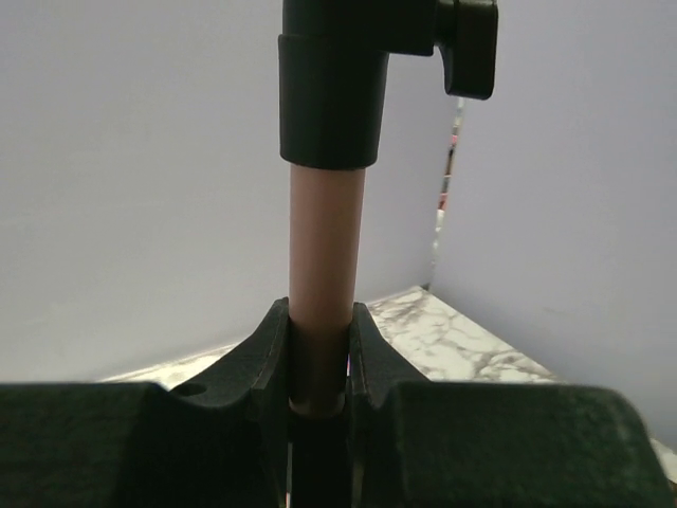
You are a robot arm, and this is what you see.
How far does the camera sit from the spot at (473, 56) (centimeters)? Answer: 9.5
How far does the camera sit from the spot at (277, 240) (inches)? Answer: 25.6
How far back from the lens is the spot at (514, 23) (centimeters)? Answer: 64.9
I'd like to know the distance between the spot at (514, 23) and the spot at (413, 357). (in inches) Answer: 21.8
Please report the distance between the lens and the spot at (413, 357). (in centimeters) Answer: 66.4
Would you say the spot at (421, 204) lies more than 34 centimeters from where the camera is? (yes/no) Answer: Yes.
